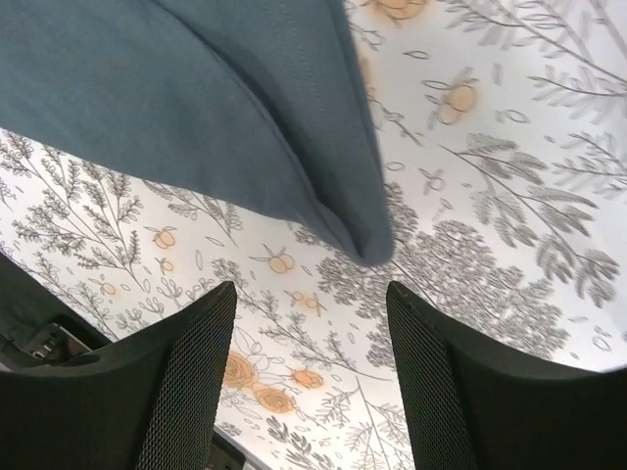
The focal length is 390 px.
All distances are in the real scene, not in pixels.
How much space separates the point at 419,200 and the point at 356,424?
180 millimetres

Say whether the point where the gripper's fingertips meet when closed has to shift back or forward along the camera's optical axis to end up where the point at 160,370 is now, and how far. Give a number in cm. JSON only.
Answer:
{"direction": "back", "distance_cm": 7.1}

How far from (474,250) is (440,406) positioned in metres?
0.11

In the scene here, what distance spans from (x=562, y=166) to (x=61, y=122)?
0.23 metres

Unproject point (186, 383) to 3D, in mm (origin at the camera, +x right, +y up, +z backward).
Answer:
(-31, -35, -94)

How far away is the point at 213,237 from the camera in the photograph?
211 mm

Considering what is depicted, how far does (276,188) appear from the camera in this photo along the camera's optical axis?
17.9 centimetres

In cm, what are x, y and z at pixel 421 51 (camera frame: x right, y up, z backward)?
(4.0, 7.0, -14.3)

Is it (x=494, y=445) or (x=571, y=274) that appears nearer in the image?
(x=494, y=445)

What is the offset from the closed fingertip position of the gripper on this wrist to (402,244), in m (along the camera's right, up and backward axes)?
(0.045, 0.017, -0.039)

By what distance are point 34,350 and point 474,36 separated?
365 millimetres

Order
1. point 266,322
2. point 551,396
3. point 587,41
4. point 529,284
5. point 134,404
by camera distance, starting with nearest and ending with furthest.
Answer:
point 551,396
point 134,404
point 587,41
point 529,284
point 266,322

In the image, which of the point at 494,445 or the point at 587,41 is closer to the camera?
the point at 494,445

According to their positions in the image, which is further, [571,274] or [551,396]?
[571,274]

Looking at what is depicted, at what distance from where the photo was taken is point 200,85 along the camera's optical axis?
16.7cm

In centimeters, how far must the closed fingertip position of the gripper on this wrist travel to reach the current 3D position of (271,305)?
8.5

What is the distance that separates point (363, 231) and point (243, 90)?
8.4 centimetres

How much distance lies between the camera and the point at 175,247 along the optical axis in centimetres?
22.0

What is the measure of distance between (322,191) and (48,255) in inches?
7.56

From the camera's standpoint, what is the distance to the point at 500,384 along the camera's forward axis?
0.06 meters

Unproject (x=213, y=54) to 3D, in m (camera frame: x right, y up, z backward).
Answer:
(-0.041, 0.076, -0.157)

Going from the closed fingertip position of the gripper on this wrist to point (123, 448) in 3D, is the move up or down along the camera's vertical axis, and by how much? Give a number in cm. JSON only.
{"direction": "down", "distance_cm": 1.8}

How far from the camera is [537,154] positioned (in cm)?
15.4

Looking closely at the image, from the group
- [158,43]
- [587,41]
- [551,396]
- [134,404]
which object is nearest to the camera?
[551,396]

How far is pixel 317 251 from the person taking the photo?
201 millimetres

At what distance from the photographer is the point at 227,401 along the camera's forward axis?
292 millimetres

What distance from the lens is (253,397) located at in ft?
0.92
